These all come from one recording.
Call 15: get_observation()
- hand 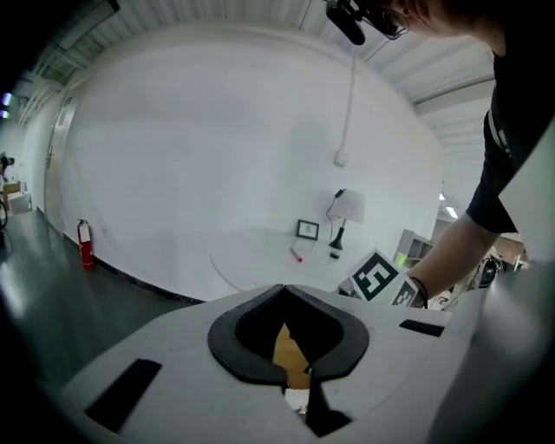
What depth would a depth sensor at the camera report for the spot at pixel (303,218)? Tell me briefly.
85.4 centimetres from the camera.
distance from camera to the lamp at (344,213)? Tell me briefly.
It's 70.0 centimetres away.
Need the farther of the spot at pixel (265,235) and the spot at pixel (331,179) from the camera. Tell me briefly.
I think the spot at pixel (331,179).
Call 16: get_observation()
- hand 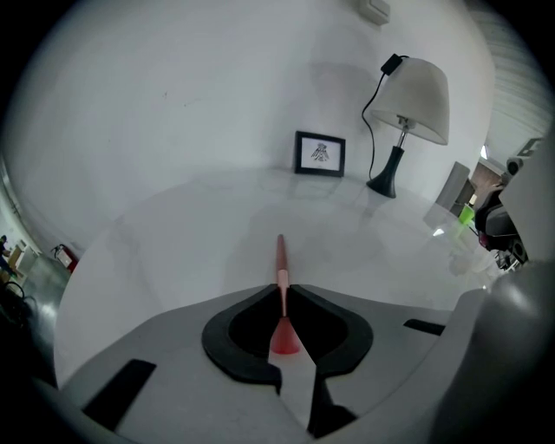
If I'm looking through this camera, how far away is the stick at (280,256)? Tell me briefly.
Somewhere near 13.6 centimetres.
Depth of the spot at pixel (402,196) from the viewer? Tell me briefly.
It's 34.6 centimetres away.
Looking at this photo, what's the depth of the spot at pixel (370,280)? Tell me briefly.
It's roughly 12.2 centimetres from the lens.
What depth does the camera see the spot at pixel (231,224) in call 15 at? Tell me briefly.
The spot at pixel (231,224) in call 15 sits about 78.1 centimetres away.
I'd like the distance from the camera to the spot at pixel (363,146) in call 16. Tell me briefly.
35.4 centimetres.
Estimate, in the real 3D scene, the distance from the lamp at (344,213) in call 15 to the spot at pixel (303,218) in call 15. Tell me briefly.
It's about 26.5 centimetres.
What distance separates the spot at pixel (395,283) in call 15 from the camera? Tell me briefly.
11.4 centimetres or so.
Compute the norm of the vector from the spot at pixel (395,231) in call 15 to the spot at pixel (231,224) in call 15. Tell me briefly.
Around 148.0 centimetres.
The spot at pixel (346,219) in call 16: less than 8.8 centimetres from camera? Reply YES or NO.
NO.
